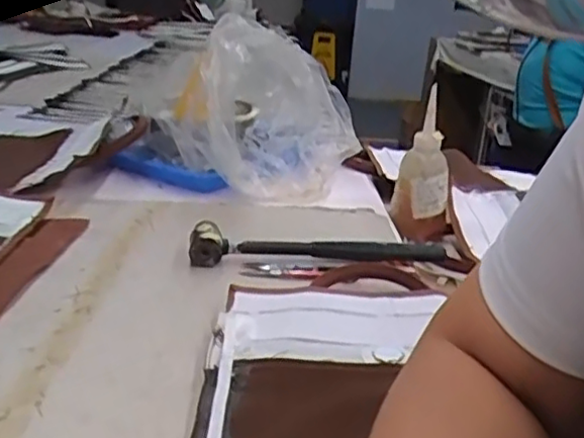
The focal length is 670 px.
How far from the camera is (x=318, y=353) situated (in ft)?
1.531

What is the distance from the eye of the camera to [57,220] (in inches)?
27.25

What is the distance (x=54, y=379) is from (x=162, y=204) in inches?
13.47

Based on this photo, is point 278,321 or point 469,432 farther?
point 278,321

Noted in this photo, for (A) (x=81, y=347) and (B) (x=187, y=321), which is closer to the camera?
(A) (x=81, y=347)

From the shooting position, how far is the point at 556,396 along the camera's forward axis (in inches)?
12.08

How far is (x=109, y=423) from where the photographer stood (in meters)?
0.402

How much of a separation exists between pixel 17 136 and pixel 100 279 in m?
0.537

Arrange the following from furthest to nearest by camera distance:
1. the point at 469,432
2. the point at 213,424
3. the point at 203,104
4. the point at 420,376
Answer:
the point at 203,104
the point at 213,424
the point at 420,376
the point at 469,432

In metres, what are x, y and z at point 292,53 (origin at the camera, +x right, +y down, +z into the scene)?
(0.001, -0.239, 0.968)

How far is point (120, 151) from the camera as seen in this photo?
818mm

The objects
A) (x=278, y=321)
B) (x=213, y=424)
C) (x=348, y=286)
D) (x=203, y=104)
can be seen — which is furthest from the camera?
(x=203, y=104)

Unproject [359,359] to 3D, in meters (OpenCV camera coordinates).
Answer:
(0.046, 0.096, 0.463)

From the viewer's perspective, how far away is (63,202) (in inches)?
29.05

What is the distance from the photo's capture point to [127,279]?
602 millimetres

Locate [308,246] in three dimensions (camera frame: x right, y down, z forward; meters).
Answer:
(0.016, 0.026, 0.645)

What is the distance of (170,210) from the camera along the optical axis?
739 mm

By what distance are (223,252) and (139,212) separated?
15.8 centimetres

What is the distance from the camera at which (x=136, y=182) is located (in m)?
0.860

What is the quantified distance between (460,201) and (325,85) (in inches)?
13.19

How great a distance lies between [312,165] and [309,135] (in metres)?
0.100

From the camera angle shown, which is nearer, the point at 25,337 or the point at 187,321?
the point at 25,337

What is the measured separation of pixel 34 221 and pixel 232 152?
24.5cm
